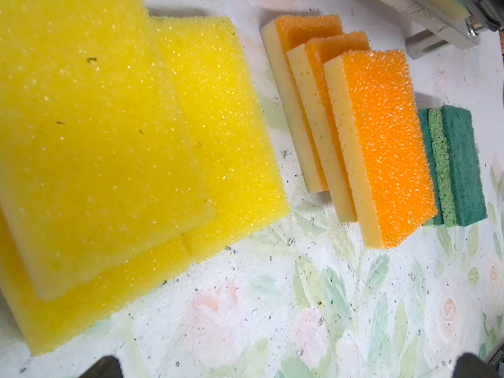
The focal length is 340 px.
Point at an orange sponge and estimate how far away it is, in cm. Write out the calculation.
Location: (370, 84)
Endpoints: (363, 51), (403, 239)
Span in pixels = √((403 − 363)² + (239 − 51)²) = 192 px
True span ≈ 11.4 cm
Depth = focal length × true span ÷ span in pixels = 340 × 11.4 ÷ 192 = 20.2 cm
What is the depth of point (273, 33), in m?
0.231
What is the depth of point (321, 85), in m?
0.216
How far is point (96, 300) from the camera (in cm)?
13.7
